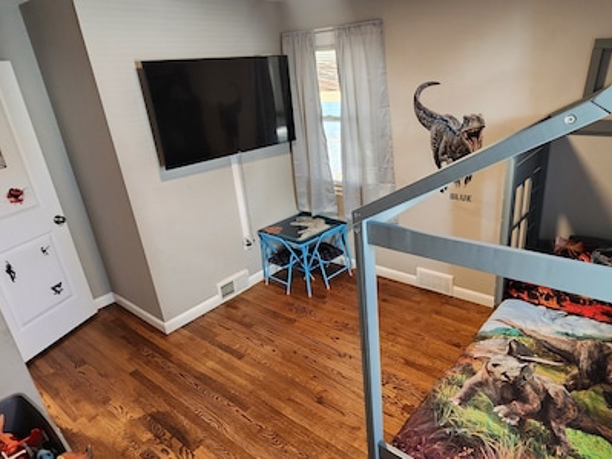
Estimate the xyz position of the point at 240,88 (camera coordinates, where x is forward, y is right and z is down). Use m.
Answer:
(3.05, -0.47, -1.05)

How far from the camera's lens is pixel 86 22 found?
2.39 meters

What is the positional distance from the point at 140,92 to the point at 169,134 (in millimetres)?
297

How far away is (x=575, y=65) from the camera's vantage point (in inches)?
80.7

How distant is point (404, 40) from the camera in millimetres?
2703

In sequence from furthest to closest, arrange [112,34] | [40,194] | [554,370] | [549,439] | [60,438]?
[40,194], [112,34], [60,438], [554,370], [549,439]

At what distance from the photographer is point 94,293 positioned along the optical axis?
11.5 feet

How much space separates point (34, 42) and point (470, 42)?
9.27 feet

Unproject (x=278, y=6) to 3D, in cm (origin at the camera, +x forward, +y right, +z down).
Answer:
(330, -21, -182)

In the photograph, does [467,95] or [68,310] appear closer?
[467,95]

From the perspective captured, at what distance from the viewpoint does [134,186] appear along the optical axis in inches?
109

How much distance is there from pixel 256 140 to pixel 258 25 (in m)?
0.90

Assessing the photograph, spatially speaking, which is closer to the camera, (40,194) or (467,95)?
(467,95)

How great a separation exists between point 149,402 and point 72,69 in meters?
2.07

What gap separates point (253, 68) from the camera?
10.2 ft

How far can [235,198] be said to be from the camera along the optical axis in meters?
3.37

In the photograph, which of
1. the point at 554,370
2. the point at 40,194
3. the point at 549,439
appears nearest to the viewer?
the point at 549,439

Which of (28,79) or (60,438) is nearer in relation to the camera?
(60,438)

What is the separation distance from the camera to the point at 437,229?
118 inches

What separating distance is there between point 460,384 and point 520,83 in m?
1.81

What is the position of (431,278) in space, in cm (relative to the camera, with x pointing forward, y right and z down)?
(316, 104, 40)

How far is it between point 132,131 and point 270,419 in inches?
77.3

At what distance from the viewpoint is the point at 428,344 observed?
102 inches
